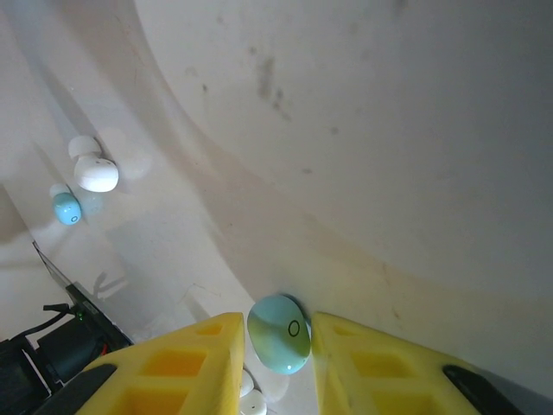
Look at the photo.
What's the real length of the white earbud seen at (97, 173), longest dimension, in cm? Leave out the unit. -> 2.7
